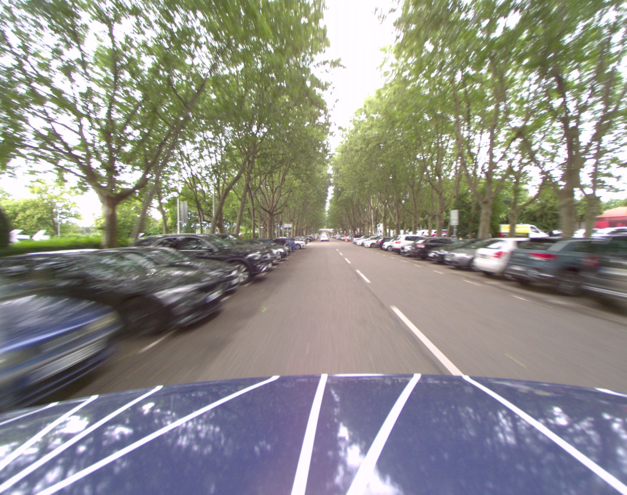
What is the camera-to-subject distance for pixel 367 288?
8.35 meters

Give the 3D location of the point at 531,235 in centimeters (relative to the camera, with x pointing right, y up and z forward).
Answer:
(2577, 141, 3122)

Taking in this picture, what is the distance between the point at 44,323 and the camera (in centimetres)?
317

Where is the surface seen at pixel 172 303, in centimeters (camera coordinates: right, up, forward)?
(-220, -87, 446)

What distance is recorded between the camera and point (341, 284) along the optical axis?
30.3 ft

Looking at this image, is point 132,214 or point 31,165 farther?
point 132,214

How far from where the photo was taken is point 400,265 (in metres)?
14.9

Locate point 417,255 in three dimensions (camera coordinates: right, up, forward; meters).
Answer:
(6.45, -0.48, 16.62)

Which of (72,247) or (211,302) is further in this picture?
(72,247)

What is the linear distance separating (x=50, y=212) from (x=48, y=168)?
57.4m

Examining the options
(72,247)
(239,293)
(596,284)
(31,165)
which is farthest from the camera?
(31,165)

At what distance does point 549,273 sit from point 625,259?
172cm

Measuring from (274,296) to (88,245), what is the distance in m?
18.2

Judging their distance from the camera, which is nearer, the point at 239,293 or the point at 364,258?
the point at 239,293

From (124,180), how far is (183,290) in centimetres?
2901

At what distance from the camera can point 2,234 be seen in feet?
47.0

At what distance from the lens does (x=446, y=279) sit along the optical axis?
10250mm

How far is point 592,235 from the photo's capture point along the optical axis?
56.9ft

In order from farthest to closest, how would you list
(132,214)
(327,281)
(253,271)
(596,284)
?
1. (132,214)
2. (327,281)
3. (253,271)
4. (596,284)

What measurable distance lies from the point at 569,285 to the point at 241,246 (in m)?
11.3

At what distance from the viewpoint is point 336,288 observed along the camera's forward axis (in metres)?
8.56

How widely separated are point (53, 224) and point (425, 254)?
80.1 m

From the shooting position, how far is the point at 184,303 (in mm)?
4673
